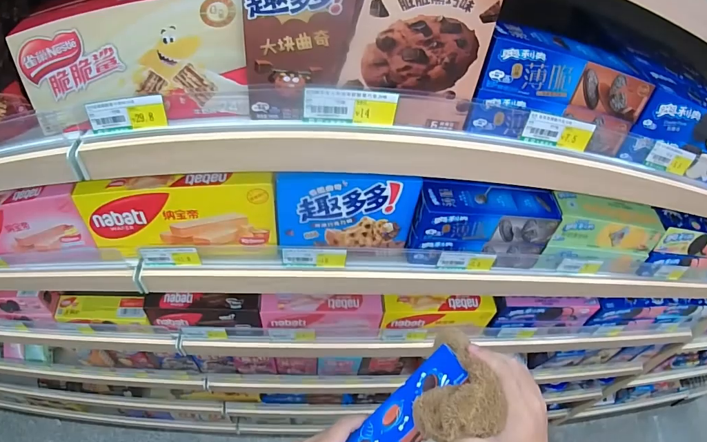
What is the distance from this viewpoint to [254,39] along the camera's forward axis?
314mm

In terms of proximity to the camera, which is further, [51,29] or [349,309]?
[349,309]

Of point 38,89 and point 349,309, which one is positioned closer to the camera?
point 38,89

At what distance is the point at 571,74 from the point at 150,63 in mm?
367

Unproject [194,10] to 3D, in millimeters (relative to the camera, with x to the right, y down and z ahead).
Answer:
(-123, -174, 295)

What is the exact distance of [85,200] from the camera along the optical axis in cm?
44.1

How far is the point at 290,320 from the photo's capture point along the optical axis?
26.07 inches

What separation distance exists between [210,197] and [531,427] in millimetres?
407

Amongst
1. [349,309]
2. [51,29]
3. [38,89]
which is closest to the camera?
[51,29]

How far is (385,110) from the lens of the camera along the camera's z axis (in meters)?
0.360

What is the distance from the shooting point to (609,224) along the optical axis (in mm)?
529

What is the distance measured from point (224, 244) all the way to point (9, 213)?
1.001 feet

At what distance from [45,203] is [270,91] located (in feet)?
1.081

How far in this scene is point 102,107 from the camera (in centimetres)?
32.5

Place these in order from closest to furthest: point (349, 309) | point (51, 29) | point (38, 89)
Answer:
point (51, 29) < point (38, 89) < point (349, 309)

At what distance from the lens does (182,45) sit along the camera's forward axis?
12.39 inches

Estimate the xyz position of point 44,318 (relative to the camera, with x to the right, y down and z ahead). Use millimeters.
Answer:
(-558, 149, 604)

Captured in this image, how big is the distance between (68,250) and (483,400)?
0.535 metres

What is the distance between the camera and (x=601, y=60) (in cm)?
33.2

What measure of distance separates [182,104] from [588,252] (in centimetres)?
55.6

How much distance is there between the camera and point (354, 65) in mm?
335

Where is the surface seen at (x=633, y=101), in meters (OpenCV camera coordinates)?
(0.278, -0.133, 0.351)
